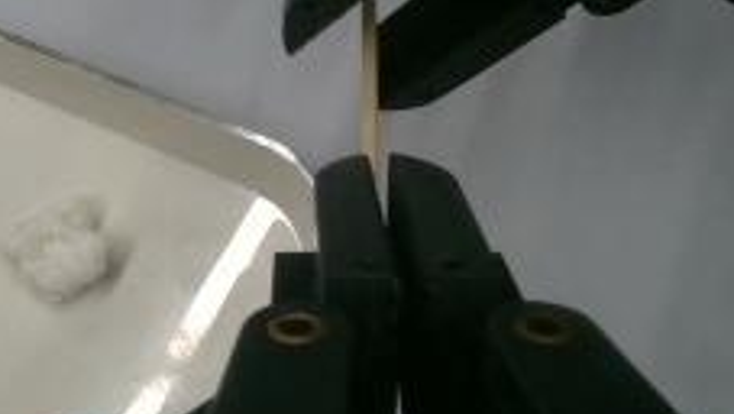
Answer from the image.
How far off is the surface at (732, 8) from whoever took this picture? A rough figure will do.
20 centimetres.
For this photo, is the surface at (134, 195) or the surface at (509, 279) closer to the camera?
The surface at (509, 279).
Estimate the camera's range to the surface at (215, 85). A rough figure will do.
19 centimetres.
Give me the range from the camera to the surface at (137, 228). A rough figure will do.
17 centimetres.
